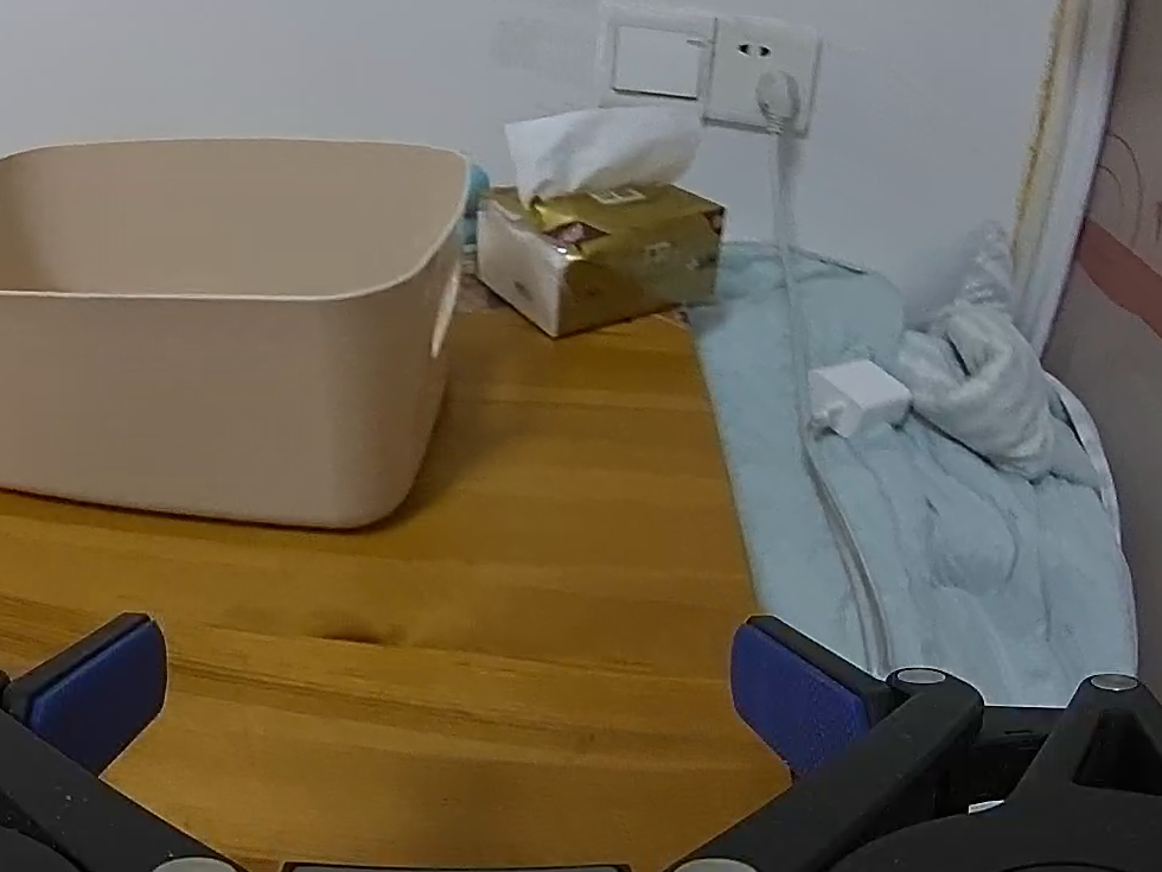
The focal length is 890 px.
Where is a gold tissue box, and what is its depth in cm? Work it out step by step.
Location: (600, 267)
Endpoints: (597, 195), (598, 329)
Size in pixels = √((598 - 597)² + (329 - 195)²) = 134 px
Real size ≈ 8.3 cm
Distance from the camera = focal length · real size / size in pixels = 890 · 8.3 / 134 = 55.1 cm
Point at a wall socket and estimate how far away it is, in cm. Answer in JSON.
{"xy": [766, 71], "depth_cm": 63.4}
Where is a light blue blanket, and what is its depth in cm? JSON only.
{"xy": [920, 510], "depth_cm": 49.6}
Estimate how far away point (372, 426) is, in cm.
34.2
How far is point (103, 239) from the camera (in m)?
0.511
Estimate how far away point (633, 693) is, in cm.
30.8
